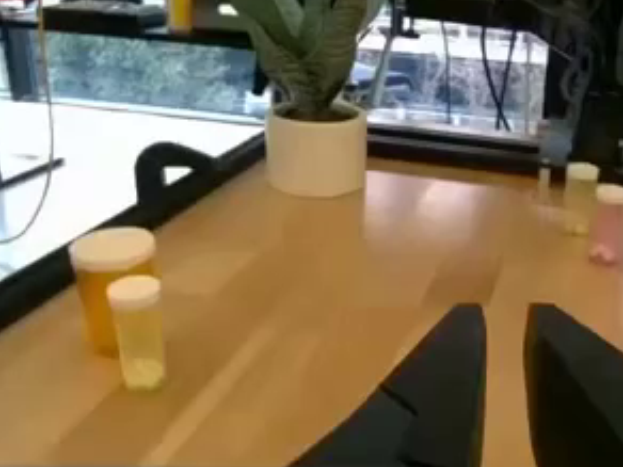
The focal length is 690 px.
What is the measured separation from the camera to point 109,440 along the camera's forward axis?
1.232 feet

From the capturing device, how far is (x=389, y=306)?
0.485m

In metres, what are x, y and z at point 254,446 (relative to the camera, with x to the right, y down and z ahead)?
(-0.027, 0.109, 0.365)

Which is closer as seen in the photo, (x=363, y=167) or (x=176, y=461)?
(x=176, y=461)

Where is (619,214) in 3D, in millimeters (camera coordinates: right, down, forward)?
(248, -15, 525)

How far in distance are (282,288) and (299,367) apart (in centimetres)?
9.7

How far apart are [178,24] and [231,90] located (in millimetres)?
873

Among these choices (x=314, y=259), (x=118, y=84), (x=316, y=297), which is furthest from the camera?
(x=118, y=84)

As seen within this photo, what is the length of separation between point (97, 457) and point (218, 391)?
7.0 cm

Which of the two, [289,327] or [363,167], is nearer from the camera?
[289,327]

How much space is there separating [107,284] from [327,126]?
292 millimetres

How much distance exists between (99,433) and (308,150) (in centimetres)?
35.0

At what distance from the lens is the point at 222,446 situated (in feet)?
1.203

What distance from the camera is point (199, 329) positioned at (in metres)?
0.465

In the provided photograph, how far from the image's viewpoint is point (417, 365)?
3.19 inches

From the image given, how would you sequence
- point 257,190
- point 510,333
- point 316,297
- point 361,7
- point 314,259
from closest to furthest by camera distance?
point 510,333 → point 316,297 → point 314,259 → point 361,7 → point 257,190

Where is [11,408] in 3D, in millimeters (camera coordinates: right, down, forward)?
(-156, 93, 403)

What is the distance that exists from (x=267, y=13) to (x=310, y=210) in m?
0.180

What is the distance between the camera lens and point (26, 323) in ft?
1.566

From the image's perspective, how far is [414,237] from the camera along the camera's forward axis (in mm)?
581

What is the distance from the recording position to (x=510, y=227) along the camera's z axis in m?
0.601

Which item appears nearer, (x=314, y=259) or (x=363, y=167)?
(x=314, y=259)

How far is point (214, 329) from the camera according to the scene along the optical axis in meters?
0.465
